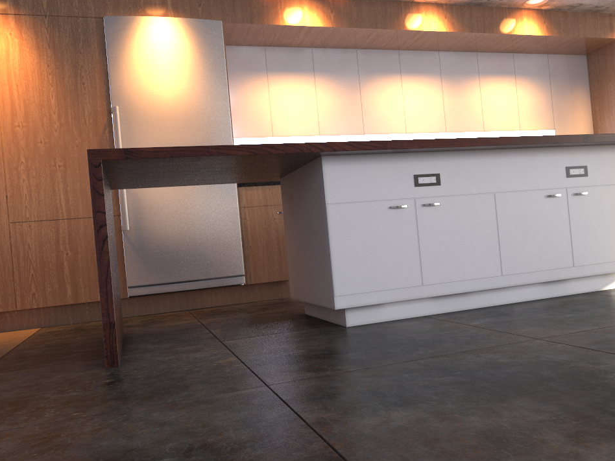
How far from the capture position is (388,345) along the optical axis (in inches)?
94.8

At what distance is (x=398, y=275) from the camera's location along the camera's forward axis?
309 centimetres

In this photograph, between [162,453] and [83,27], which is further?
[83,27]

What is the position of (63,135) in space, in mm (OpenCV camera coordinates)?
(-1915, -745, 4626)

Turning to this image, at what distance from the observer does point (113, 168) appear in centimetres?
283

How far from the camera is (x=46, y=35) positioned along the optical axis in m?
4.63

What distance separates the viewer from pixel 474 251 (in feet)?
10.6

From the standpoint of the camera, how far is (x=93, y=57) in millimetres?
4720

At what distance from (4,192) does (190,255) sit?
146 cm

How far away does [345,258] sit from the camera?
9.86 feet

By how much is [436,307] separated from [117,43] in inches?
132

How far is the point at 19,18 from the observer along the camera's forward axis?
4581 millimetres

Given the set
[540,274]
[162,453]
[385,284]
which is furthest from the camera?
[540,274]

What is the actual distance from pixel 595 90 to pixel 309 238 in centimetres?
514

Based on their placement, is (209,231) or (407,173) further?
(209,231)

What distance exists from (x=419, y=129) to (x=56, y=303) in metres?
3.89

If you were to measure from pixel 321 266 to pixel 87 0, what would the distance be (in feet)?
10.4

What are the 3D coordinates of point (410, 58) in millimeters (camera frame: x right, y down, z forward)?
(1111, -1846, 6149)

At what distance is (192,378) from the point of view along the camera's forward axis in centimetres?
215

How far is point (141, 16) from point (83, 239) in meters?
1.87

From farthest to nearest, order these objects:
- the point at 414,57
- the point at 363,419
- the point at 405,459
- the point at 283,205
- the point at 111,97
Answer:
1. the point at 414,57
2. the point at 111,97
3. the point at 283,205
4. the point at 363,419
5. the point at 405,459

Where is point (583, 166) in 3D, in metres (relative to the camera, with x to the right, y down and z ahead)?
(1.70, -0.39, 3.47)

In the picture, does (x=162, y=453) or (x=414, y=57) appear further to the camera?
(x=414, y=57)
